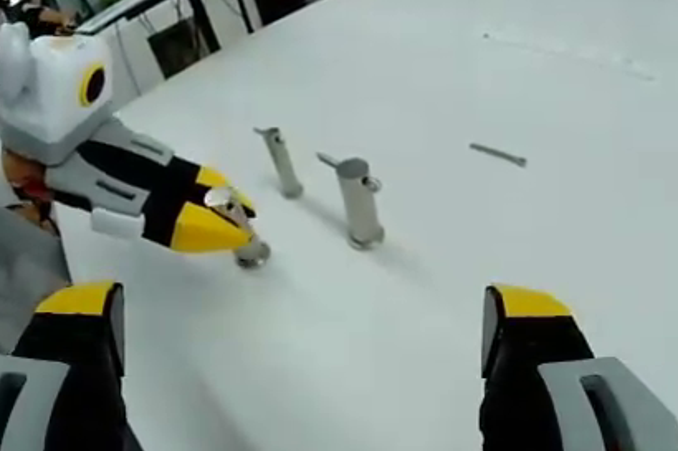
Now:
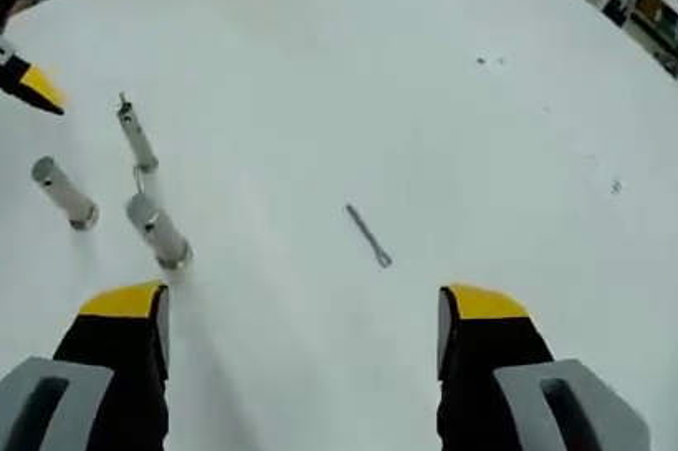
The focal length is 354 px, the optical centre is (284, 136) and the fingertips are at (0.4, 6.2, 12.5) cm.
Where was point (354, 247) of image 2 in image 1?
[494, 164]
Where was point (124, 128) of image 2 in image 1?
[272, 152]
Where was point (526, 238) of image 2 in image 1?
[592, 114]
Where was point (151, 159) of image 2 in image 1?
[297, 186]
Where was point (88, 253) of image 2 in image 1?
[283, 284]
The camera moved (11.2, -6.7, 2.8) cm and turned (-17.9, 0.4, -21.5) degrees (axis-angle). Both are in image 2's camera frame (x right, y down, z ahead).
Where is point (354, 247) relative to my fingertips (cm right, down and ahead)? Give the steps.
Same point in image 1: (494, 164)
Lens distortion: too large to triangulate
Depth ≈ 22.4 cm
Right of the camera ≈ 4.6 cm
Down from the camera ≈ 7.4 cm
From the fingertips = (right, down, depth) - fingertips = (4.6, 7.4, 22.4) - (0.4, 6.2, 12.5) = (4.2, 1.2, 9.9) cm
Is that point where the fingertips would close? no
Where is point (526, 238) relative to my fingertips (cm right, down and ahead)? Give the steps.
Same point in image 1: (592, 114)
Lens distortion: too large to triangulate
Depth ≈ 22.0 cm
Right of the camera ≈ 18.8 cm
Down from the camera ≈ 8.0 cm
From the fingertips = (right, down, depth) - fingertips = (18.8, 8.0, 22.0) - (0.4, 6.2, 12.5) = (18.4, 1.8, 9.5) cm
Is that point where the fingertips would close? no
